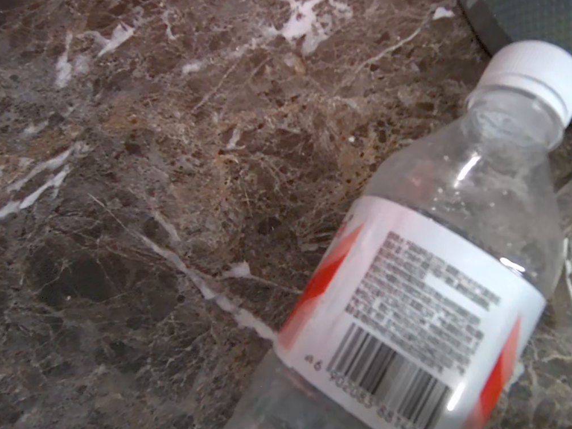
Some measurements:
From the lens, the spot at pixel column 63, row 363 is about seventeen centimetres away.
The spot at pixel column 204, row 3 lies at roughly twenty centimetres from the camera.
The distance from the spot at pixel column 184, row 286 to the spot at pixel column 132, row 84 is nine centimetres.
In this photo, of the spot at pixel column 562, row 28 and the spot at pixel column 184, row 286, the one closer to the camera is the spot at pixel column 562, row 28.
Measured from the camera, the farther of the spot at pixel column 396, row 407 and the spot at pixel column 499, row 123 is the spot at pixel column 499, row 123.
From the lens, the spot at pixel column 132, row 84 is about twenty centimetres away.
